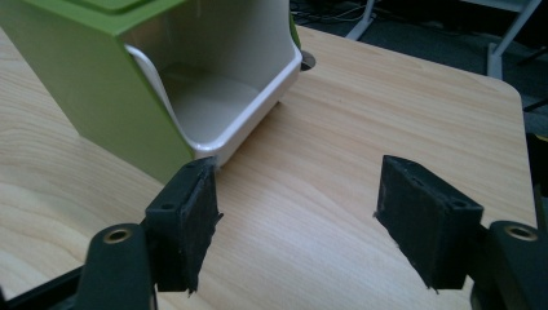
<question>Give the pixel coordinates of the green bin.</question>
<answer>(x=97, y=78)</answer>
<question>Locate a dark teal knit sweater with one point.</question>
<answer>Not in the image.</answer>
